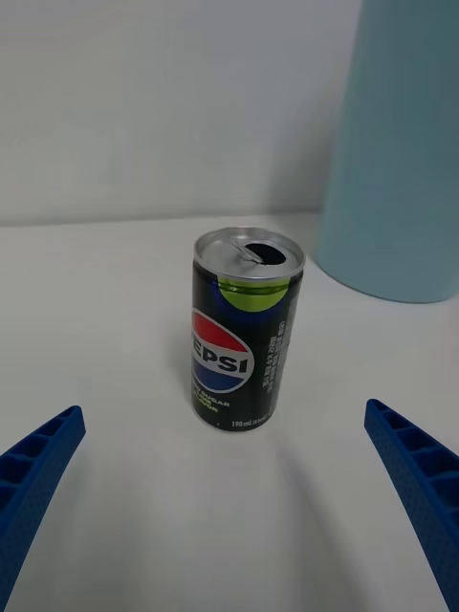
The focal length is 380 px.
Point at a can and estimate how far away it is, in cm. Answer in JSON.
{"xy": [244, 296], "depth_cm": 16.0}
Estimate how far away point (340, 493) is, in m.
0.183
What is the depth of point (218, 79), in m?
0.391
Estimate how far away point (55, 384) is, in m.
0.238
